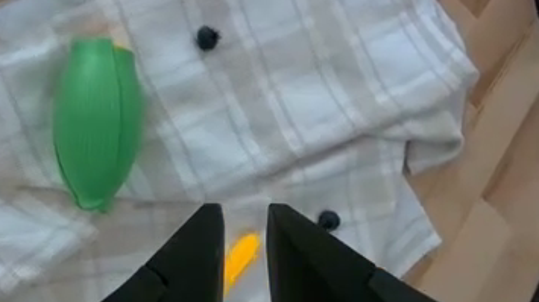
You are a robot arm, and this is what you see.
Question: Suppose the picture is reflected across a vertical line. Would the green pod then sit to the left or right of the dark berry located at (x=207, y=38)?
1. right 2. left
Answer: 1

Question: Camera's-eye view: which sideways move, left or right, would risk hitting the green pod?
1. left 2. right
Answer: 1

